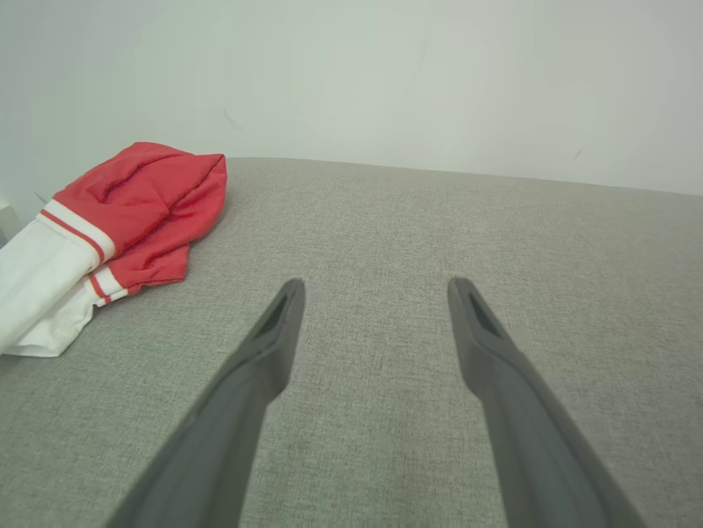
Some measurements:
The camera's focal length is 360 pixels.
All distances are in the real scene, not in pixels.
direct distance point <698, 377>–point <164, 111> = 0.748 m
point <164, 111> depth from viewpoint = 0.619 m
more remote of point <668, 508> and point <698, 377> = point <698, 377>
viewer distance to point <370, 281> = 0.254 m
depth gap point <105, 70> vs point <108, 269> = 0.346 m
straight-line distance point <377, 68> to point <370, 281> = 0.420 m
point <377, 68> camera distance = 0.541 m
